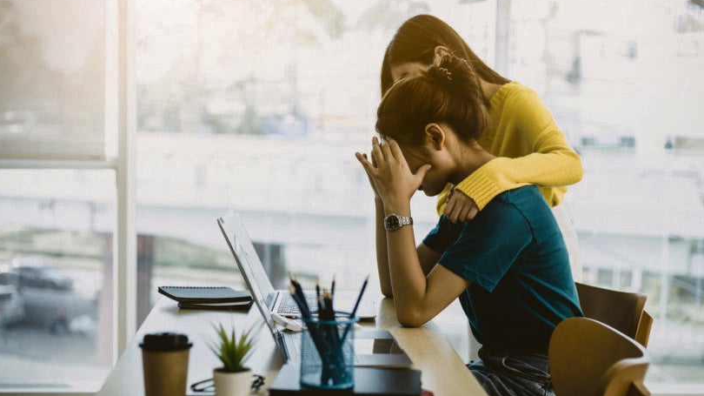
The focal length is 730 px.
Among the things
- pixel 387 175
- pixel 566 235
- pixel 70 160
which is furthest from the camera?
pixel 70 160

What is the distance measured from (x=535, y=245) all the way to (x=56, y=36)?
2363 millimetres

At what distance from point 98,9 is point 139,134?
1.82 ft

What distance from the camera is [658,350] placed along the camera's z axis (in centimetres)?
345

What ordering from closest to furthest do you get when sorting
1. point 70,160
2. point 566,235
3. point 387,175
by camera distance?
point 387,175, point 566,235, point 70,160

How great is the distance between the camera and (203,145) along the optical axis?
10.8 ft

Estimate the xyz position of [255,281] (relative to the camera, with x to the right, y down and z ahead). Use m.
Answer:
(-0.22, 0.19, 1.69)

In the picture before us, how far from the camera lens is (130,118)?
3.16 metres

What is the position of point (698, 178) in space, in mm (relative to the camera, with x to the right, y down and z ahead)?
(1598, -88, 3394)

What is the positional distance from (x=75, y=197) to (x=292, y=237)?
0.98m

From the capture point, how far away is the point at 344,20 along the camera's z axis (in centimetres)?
322

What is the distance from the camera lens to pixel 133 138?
10.5 ft

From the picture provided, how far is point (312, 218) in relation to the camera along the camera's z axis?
11.1 feet

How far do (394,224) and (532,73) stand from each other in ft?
6.45

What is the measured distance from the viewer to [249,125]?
3.30 m

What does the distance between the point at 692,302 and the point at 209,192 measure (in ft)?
7.56

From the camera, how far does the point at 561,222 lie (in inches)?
104

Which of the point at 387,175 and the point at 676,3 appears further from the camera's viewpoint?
the point at 676,3

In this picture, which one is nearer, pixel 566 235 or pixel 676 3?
pixel 566 235

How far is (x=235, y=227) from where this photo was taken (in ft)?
6.22

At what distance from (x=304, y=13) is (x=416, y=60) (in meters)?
1.32

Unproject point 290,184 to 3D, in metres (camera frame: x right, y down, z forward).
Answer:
(-0.28, -0.06, 3.34)

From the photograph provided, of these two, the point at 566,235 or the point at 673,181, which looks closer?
the point at 566,235
